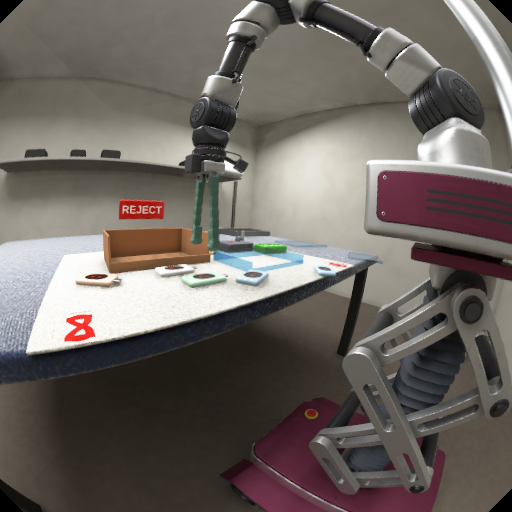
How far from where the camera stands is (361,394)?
0.792 ft

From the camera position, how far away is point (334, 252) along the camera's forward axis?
112.9cm

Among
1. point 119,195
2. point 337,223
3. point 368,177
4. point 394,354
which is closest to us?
point 368,177

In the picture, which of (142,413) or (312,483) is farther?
(142,413)

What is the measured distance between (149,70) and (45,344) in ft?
9.039

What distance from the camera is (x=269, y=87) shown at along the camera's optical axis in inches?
78.75

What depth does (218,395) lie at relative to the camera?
0.906m

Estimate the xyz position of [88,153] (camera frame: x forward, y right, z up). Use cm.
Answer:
(161.1, -189.1, 115.7)

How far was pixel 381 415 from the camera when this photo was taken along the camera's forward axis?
0.735ft

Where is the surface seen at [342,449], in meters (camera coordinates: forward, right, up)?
(0.395, 0.261, -0.583)

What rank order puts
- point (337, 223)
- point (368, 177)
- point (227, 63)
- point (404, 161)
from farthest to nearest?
point (337, 223) > point (227, 63) > point (368, 177) > point (404, 161)

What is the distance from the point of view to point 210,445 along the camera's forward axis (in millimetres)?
596

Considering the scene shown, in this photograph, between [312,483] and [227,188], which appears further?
[227,188]

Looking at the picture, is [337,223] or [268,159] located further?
[268,159]

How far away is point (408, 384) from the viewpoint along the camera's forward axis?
0.235 metres

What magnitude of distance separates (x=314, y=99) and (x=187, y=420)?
132.38 inches

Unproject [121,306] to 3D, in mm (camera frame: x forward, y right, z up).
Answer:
(277, -214, -80)

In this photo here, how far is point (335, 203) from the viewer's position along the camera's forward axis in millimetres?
2503

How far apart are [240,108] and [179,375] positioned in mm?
3352

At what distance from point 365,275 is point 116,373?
162.0cm

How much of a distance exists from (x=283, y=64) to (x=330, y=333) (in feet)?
8.806

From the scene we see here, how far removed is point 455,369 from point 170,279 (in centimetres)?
58.1

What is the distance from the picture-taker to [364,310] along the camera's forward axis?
2.086 m
